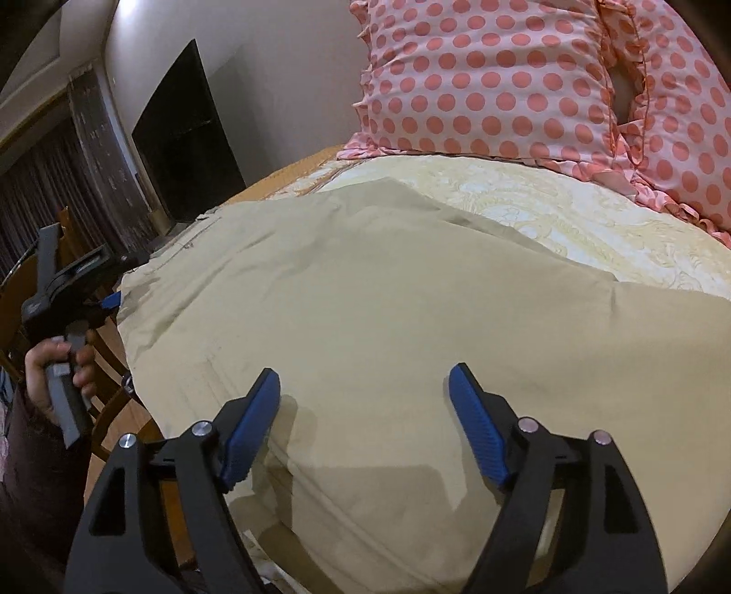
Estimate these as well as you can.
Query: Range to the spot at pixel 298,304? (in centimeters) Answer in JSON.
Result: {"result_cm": 17.8}
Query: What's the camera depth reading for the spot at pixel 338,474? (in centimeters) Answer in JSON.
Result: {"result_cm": 10.0}
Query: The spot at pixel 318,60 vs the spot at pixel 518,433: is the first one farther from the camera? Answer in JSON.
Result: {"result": true}
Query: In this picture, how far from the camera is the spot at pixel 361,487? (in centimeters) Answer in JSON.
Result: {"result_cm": 9.4}
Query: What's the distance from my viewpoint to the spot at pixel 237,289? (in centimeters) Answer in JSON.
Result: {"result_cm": 20.3}
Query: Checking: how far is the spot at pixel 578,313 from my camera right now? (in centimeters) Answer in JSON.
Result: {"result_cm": 12.3}
